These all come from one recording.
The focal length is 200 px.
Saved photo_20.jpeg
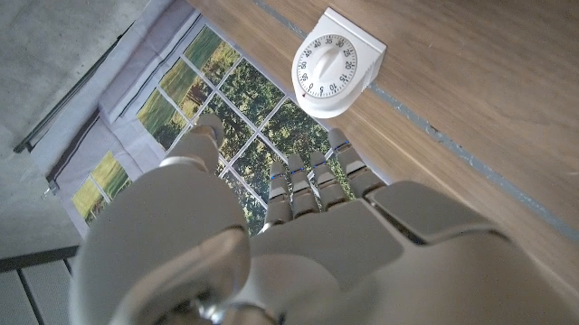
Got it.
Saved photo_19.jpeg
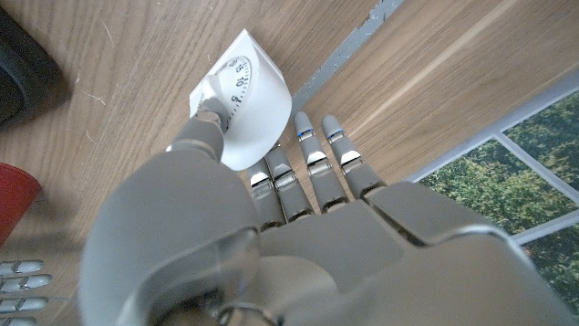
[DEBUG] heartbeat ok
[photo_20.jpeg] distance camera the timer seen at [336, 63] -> The camera is 8.6 inches from the timer seen at [336, 63].
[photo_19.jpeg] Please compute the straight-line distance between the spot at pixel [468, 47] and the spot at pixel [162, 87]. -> Best guess: 14.3 inches.
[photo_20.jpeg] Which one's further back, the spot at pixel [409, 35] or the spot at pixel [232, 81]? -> The spot at pixel [232, 81] is more distant.
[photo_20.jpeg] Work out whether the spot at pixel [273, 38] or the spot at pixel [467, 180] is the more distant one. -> Looks like the spot at pixel [273, 38].
